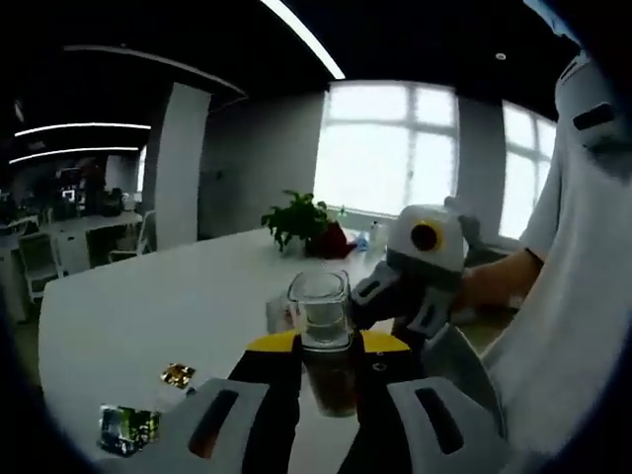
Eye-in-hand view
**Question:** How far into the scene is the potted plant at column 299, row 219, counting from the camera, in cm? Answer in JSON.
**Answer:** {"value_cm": 109}

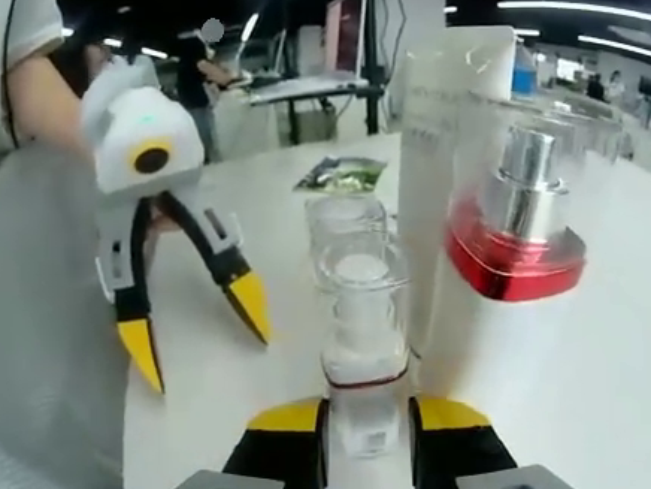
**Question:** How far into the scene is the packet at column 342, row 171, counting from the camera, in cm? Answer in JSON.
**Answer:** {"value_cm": 51}

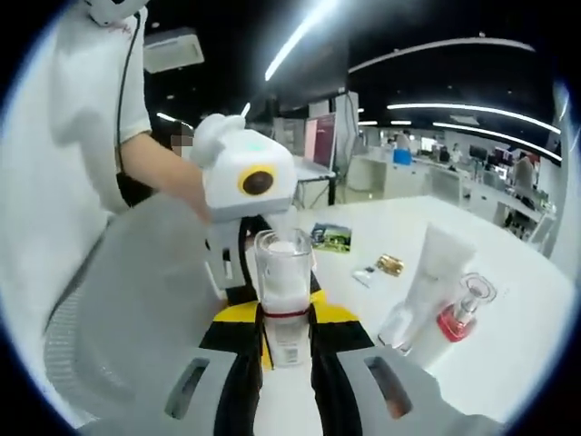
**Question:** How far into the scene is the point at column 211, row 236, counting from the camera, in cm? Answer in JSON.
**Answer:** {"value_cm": 15}

